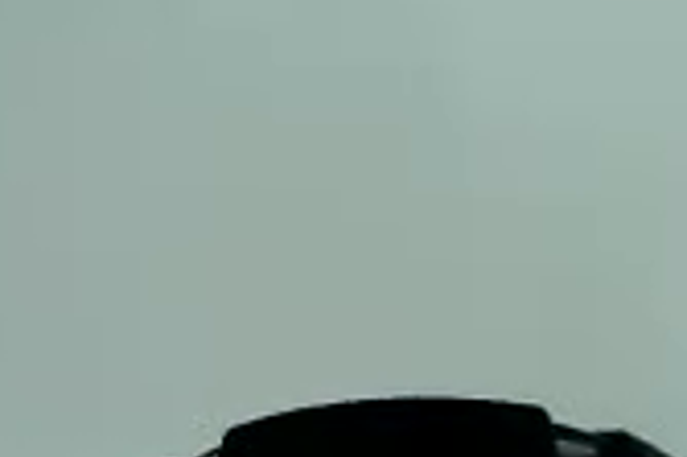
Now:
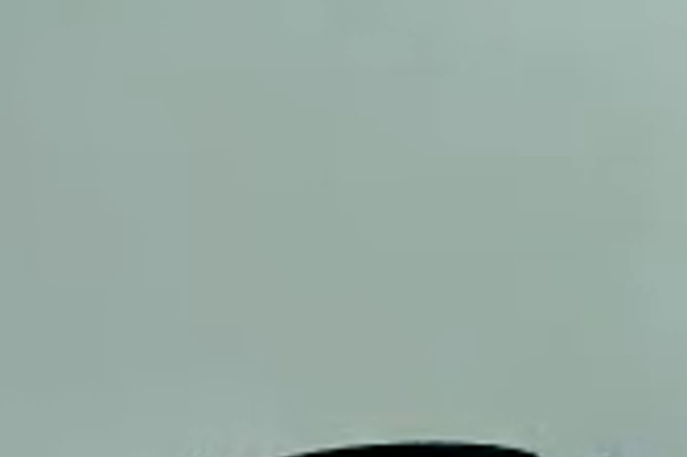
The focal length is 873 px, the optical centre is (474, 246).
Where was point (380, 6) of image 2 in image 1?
[384, 63]
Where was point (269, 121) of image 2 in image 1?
[276, 161]
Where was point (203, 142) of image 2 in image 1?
[212, 177]
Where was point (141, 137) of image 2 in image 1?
[152, 170]
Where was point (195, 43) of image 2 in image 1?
[206, 87]
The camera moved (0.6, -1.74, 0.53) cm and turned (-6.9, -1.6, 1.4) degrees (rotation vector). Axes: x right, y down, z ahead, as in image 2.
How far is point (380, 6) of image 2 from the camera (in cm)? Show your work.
In image 1: (384, 63)
Lens distortion: too large to triangulate
Depth by eye ≈ 27.3 cm
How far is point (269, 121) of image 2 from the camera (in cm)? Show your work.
In image 1: (276, 161)
Lens distortion: small
Without the rotation = (276, 161) rotated by (6.9, 1.6, -1.4) degrees = (295, 59)
Shift in y = 59 - 121 = -62 px
Pixels from centre = 59 - 246 = -187 px
Depth = (focal length · move down - pixels from centre · move ahead) / shift = (873 · (-1.74) - (-187) · 0.53) / (-62) = (-1519.02 - (-99.11)) / (-62) = -1419.91 / (-62) = 22.9 cm
